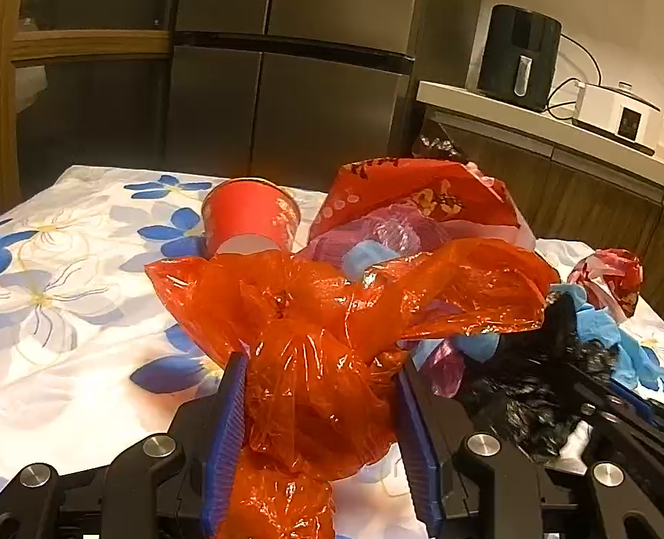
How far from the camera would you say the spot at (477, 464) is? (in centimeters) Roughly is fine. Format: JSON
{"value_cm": 7}
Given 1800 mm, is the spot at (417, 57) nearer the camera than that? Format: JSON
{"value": true}
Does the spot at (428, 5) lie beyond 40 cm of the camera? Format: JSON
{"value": true}
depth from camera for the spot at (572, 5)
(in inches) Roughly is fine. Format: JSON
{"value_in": 42}
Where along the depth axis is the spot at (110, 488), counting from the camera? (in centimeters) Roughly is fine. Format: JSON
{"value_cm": 6}
